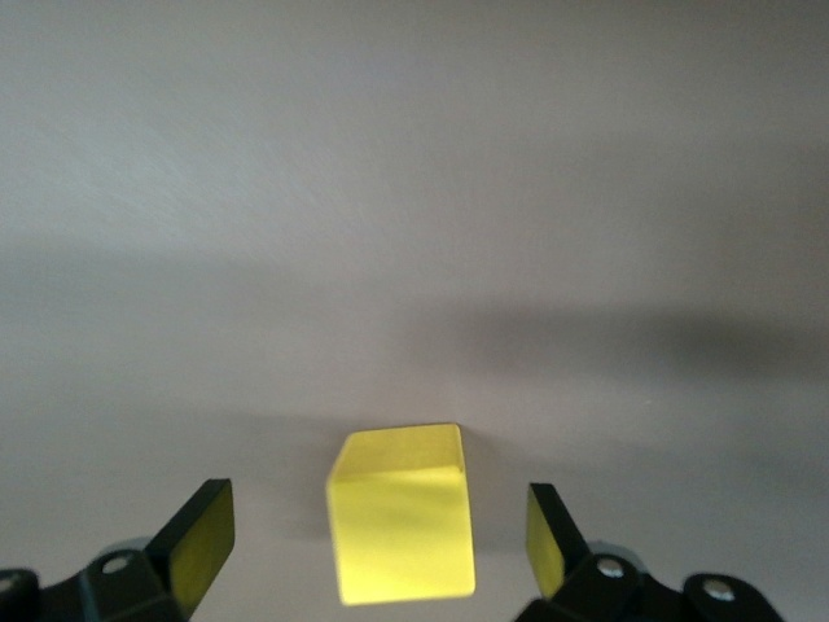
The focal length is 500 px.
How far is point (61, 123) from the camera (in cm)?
21.5
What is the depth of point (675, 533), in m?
0.227
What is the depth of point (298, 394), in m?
0.225
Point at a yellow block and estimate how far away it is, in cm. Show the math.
Location: (399, 531)
Opposite edges: (330, 521), (470, 508)
Span in pixels = sqrt((470 - 330)^2 + (521 - 508)^2) = 141 px
Real span ≈ 5.1 cm
Depth = focal length * real span / span in pixels = 500 * 5.1 / 141 = 18.1 cm
